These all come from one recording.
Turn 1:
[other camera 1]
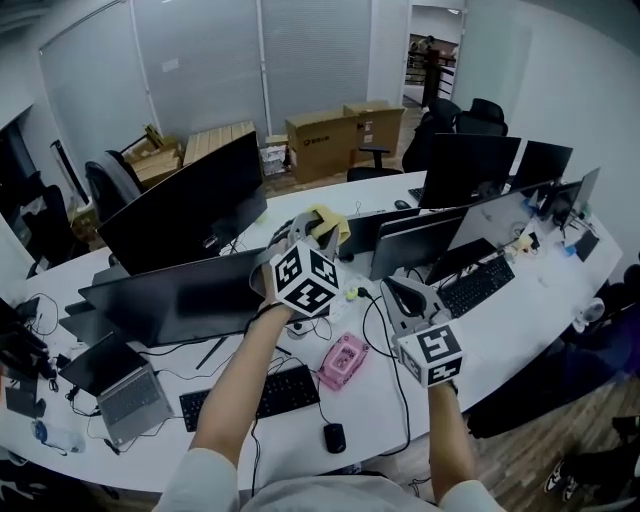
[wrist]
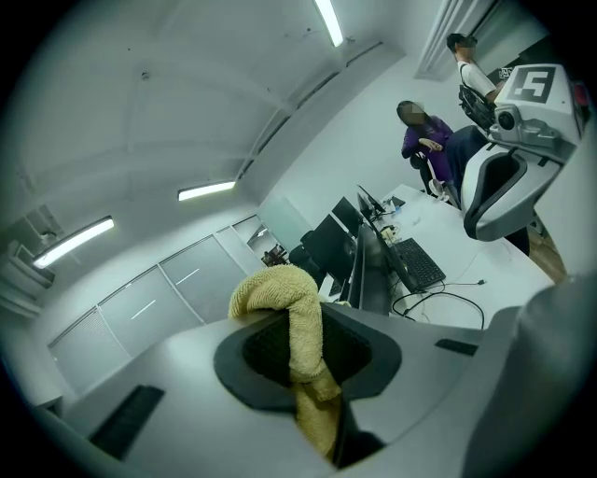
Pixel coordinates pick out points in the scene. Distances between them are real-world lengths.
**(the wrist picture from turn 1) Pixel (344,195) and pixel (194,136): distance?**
about 3.13 m

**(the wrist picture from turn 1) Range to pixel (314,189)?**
about 3.17 m

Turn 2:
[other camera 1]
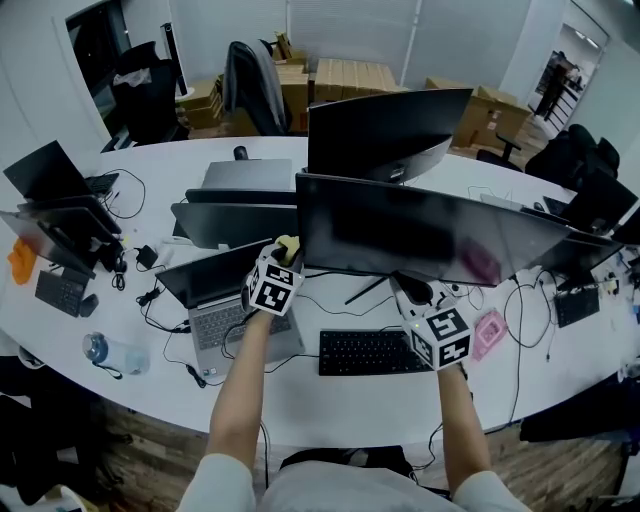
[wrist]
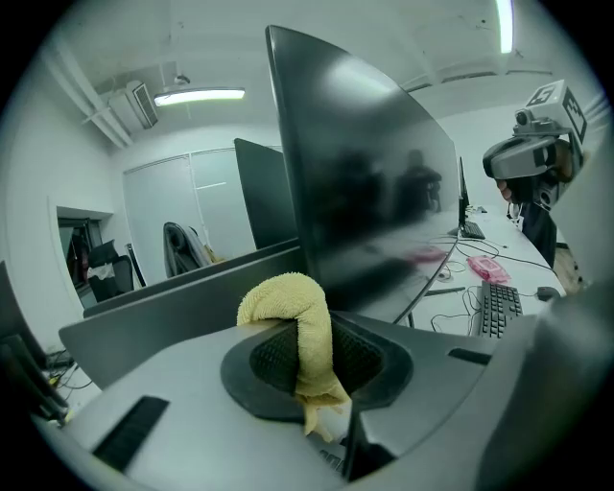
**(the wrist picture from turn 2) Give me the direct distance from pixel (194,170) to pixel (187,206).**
about 0.59 m

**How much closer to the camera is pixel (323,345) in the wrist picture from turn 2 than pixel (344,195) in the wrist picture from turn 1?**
2.86 m

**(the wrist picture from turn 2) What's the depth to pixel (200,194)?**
about 1.90 m

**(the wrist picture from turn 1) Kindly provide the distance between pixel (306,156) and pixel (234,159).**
about 1.76 m

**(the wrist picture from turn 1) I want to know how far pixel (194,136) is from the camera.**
about 1.76 m

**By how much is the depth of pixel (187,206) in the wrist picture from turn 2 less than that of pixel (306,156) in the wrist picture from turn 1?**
1.14 m

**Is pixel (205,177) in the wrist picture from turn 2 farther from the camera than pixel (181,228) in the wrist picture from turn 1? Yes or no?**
no

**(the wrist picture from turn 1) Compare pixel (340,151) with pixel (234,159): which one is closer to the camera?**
pixel (340,151)

